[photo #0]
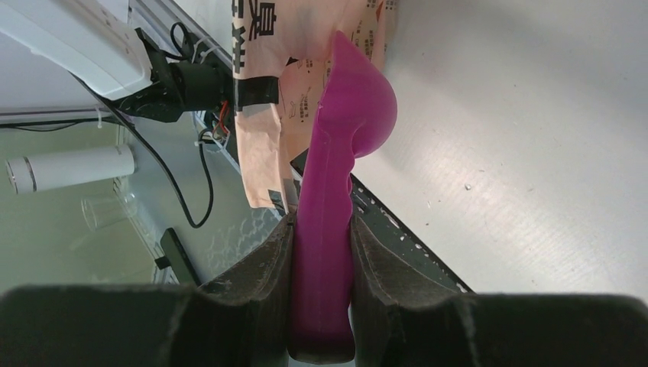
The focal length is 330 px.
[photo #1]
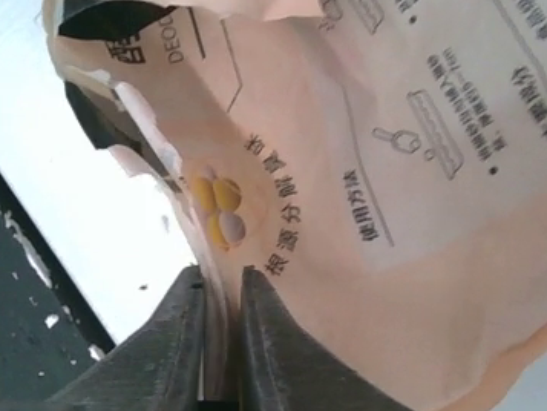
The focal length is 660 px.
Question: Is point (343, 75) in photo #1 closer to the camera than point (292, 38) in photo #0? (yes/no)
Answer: Yes.

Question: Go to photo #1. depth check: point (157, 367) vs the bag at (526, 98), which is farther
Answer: The bag at (526, 98).

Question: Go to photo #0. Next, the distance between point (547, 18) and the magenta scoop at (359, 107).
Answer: 152 mm.

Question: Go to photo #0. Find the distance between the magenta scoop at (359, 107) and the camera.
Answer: 174 mm.

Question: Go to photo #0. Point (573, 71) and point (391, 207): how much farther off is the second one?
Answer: 116 mm.

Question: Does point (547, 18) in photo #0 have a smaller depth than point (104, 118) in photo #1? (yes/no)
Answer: No.

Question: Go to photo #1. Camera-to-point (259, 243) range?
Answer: 154 mm.

